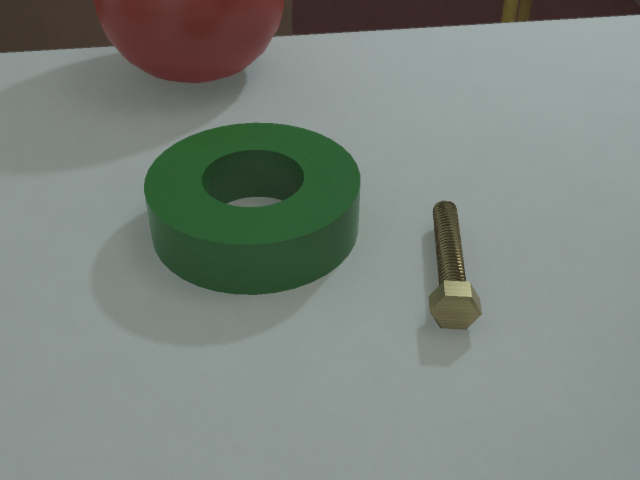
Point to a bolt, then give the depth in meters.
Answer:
(453, 288), 0.207 meters

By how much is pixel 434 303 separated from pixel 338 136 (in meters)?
0.10

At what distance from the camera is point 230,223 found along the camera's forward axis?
219mm

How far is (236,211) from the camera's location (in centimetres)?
22.3

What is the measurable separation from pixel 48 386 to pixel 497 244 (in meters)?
0.14

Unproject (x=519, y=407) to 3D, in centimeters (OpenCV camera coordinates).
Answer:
(5.0, 4.2, 19.1)

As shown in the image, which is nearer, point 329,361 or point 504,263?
point 329,361

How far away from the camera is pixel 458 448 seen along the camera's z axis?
0.18 meters

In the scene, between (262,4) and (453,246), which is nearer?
(453,246)

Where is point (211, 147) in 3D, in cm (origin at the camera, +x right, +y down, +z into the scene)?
(-3.6, -3.1, 25.1)

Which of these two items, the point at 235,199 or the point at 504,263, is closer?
the point at 504,263

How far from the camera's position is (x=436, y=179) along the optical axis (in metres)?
0.27

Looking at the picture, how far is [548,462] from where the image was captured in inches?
7.04

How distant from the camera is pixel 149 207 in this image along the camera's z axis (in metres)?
0.23

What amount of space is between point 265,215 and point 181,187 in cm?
3.0

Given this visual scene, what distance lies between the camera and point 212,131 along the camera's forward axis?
259 mm

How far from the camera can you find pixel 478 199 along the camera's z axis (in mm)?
262

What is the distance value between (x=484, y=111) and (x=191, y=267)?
0.15 metres
